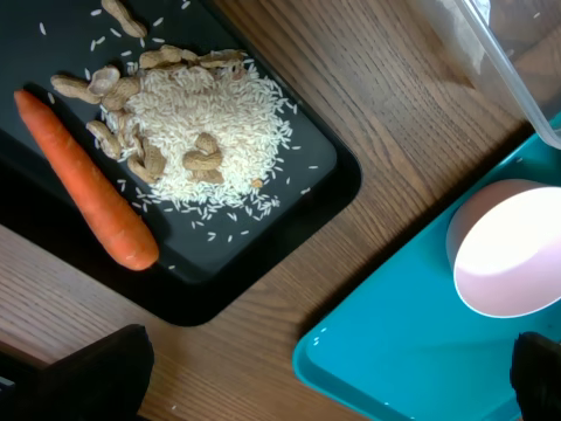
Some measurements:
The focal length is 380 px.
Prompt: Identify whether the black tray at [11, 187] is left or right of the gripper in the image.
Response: left

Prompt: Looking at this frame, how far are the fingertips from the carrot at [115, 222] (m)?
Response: 0.220 m

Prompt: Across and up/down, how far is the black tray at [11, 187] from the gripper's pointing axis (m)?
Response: left: 0.216 m, down: 0.024 m

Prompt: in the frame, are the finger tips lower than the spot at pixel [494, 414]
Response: no

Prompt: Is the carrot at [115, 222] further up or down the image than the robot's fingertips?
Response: up

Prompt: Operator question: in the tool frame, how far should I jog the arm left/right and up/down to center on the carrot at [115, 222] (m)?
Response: left: 0.148 m, down: 0.047 m

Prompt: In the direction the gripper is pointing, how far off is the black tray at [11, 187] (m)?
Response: 0.162 m

